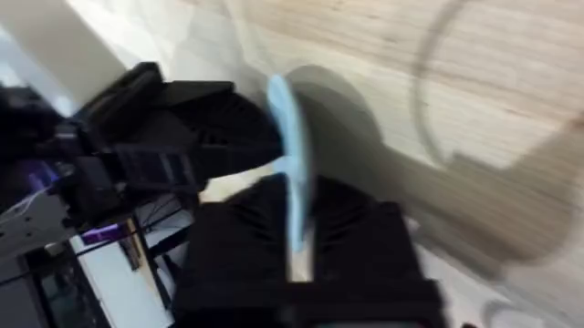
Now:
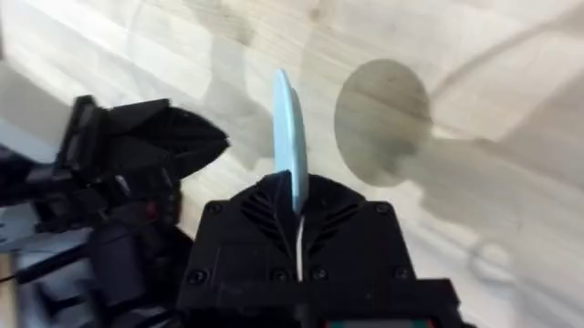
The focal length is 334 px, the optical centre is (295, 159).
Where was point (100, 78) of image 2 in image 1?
hidden
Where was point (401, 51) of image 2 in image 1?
out of view
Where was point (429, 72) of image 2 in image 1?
out of view
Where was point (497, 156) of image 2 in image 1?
[528, 114]
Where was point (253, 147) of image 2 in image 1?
hidden
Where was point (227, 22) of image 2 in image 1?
out of view
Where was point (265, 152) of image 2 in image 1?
hidden
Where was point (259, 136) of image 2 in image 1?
hidden
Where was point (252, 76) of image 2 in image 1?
[205, 43]
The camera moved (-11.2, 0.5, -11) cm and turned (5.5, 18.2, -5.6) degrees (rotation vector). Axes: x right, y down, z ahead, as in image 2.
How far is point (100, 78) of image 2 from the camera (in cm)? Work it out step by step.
In image 1: hidden, so can't triangulate
Estimated depth ~ 55.7 cm
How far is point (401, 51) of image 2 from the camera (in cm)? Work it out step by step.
In image 1: out of view, so can't triangulate
Estimated depth ~ 27.9 cm
